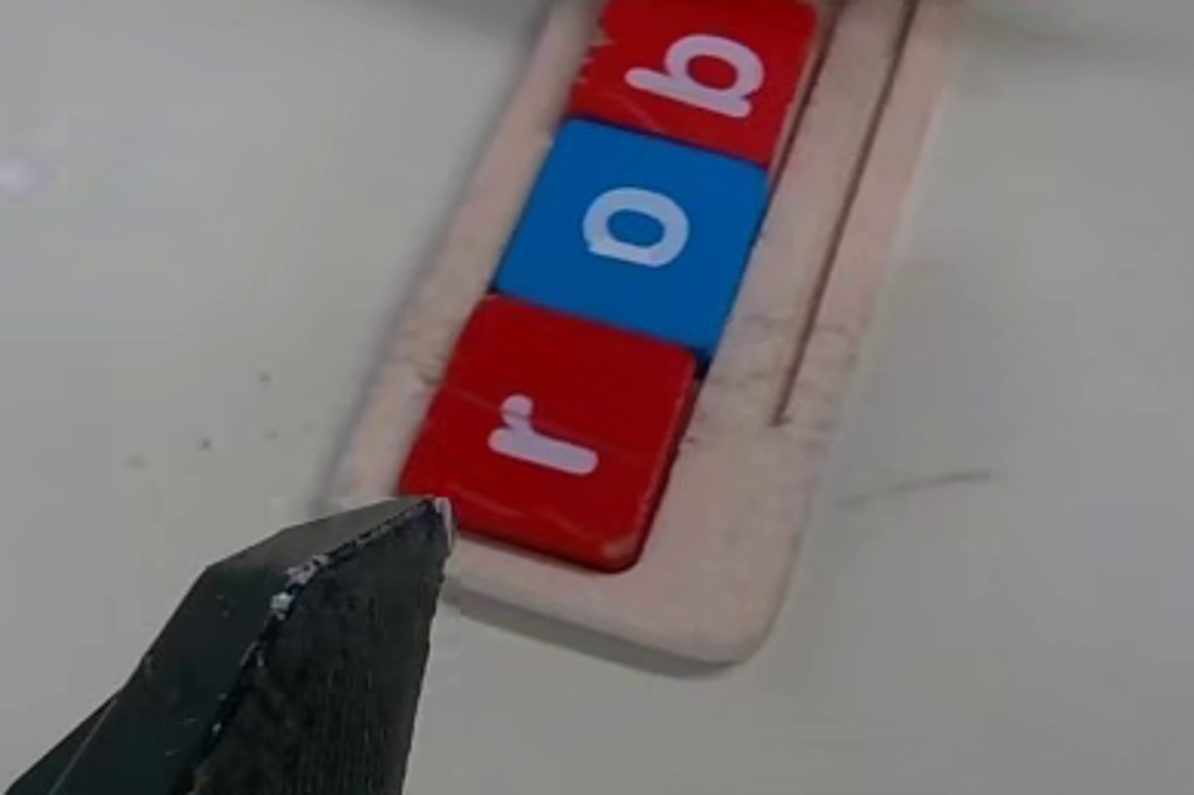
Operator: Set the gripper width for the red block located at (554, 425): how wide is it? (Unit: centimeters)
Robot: 3.1
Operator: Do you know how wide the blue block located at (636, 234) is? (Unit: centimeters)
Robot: 3.1
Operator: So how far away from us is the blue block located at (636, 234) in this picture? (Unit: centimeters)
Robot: 16.5
